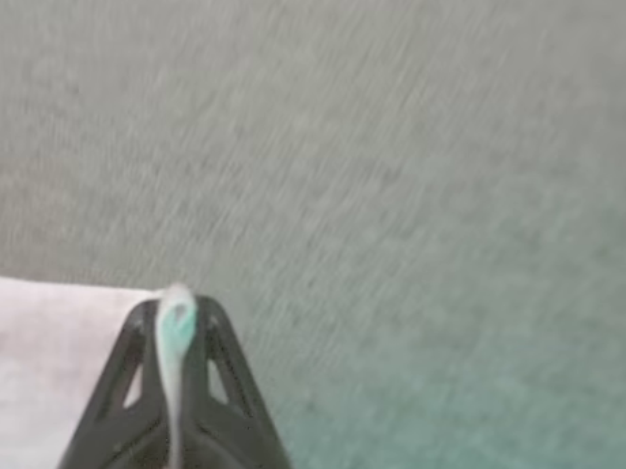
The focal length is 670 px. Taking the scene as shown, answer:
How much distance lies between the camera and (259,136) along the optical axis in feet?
0.475

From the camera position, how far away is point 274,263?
0.420 feet

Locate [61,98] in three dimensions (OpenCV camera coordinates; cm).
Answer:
(-6.1, -3.4, 15.7)

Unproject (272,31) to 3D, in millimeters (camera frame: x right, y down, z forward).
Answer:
(-10, -48, 162)

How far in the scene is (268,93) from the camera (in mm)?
151

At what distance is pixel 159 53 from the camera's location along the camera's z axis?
0.535 feet

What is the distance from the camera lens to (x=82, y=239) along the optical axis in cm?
13.5

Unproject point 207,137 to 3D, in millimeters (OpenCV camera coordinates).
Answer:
(-23, -21, 147)

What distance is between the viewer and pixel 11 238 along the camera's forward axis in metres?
0.135

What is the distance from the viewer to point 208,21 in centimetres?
16.8

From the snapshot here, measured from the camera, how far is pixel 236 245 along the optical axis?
13.2 centimetres

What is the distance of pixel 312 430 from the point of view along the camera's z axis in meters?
0.112
